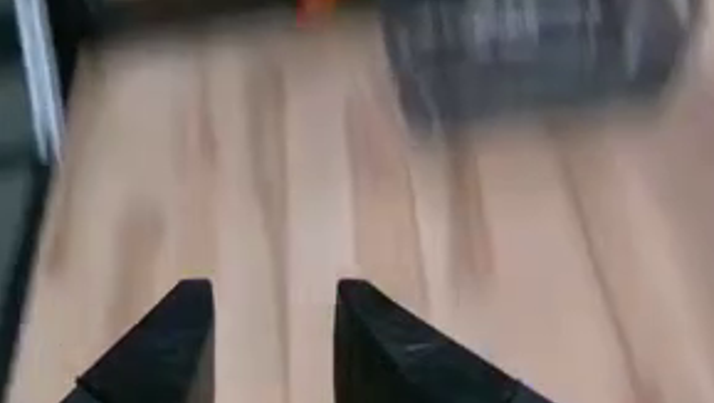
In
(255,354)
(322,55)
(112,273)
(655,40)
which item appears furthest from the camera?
(322,55)

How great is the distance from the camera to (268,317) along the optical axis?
1.669 ft

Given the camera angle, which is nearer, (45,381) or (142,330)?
(142,330)

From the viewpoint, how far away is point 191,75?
2.163ft

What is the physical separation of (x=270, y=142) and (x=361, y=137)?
6.8 cm

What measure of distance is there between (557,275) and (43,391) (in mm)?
327

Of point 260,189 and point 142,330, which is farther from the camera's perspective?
point 260,189

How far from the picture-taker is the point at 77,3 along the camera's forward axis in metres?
0.67

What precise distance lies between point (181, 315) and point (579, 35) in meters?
0.56

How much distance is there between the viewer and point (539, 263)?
51.3 centimetres

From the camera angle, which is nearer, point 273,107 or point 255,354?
point 255,354

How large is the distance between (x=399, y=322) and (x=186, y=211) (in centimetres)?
49.2

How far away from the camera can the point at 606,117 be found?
576mm

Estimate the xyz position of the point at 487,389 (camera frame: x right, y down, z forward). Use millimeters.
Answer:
(12, 18, 79)

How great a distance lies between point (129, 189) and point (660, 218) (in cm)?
35.8

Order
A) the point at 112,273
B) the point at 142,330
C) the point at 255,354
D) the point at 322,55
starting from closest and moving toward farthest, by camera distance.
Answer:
the point at 142,330 → the point at 255,354 → the point at 112,273 → the point at 322,55

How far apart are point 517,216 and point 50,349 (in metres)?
0.32

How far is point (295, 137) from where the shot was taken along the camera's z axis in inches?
23.65

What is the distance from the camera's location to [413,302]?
1.655ft

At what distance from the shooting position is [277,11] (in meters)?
0.69

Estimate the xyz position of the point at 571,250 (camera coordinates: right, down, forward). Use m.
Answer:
(0.126, 0.030, 0.516)

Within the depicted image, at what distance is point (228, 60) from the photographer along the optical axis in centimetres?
66.4

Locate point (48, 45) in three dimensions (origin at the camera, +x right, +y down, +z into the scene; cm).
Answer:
(-25.6, -12.9, 63.1)
